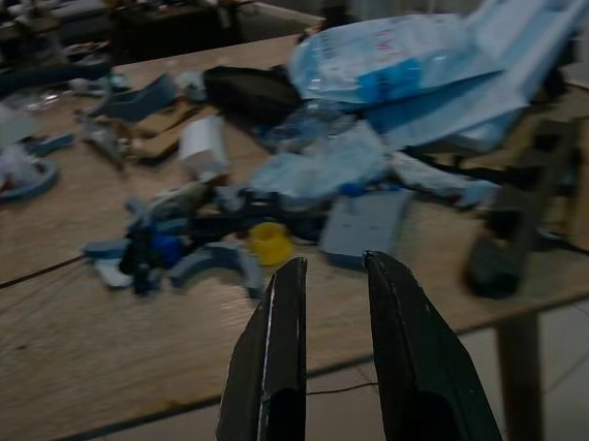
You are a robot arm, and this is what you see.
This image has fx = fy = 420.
Operator: Is point (27, 394) more remote from the camera than point (152, 313)?
Robot: No
Operator: How distant is point (27, 394) from the small yellow cap at (270, 243)?
Robot: Close to 6.4 inches.
Operator: Say how far point (363, 242) is from point (171, 149).
Robot: Roughly 9.9 inches.
Operator: what depth is point (89, 355) at
Robot: The camera is 10.1 inches from point (89, 355).
Operator: Depth to the small yellow cap at (270, 243), please.
Robot: 11.8 inches, roughly.
Operator: how much further is point (329, 7) than point (444, 249) from the cam
Robot: 7.5 inches.
Operator: Which object has the greater depth, point (363, 242) or point (171, 149)?
Robot: Looks like point (171, 149).
